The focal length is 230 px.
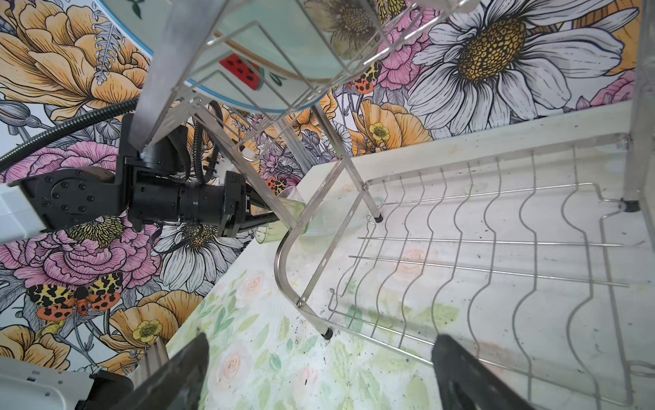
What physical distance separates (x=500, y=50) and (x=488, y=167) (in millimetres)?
196

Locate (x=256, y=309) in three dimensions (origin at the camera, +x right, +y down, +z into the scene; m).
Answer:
(-0.138, 0.185, 0.491)

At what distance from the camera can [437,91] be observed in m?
0.506

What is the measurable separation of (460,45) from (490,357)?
48.5 cm

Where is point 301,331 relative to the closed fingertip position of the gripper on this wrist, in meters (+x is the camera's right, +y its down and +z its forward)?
(-0.031, 0.129, 0.291)

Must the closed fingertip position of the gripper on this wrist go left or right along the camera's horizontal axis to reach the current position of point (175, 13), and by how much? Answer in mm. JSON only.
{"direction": "left", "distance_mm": 49}

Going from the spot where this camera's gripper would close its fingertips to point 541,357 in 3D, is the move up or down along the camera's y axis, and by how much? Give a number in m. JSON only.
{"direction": "down", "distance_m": 0.070}

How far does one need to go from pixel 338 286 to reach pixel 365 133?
472 millimetres

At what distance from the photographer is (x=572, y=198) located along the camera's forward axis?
29.0cm

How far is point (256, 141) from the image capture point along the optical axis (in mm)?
818

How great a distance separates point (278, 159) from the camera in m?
0.879

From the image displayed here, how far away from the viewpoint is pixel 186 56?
0.294 feet

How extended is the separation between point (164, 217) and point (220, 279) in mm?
419

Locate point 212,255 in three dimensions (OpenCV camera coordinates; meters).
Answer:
(-0.347, 0.114, 0.734)

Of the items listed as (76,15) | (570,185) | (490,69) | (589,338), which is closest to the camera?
(589,338)

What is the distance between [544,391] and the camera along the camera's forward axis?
0.645 feet

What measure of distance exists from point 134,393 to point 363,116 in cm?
69.9

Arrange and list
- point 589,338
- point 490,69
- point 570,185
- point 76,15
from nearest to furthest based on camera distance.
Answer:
point 589,338 < point 570,185 < point 490,69 < point 76,15

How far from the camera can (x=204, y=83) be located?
0.485 feet

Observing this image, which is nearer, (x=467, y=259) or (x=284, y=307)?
(x=467, y=259)

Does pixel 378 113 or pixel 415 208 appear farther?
pixel 378 113

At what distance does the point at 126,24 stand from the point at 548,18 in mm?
538

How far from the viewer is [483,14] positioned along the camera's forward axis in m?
0.387

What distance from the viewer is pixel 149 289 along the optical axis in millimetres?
633

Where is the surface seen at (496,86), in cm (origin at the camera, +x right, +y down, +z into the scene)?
(33.9, -23.5, 44.2)

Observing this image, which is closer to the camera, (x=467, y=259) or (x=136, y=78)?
(x=467, y=259)

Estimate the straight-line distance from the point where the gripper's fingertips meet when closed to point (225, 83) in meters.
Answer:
0.165
